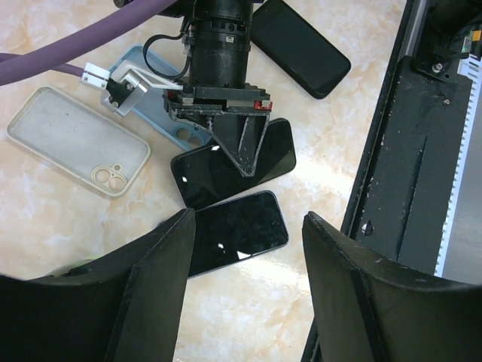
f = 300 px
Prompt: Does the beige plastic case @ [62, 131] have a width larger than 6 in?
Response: No.

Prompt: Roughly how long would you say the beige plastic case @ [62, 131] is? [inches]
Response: Approximately 6 in.

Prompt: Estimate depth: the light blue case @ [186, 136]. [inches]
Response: Approximately 14 in.

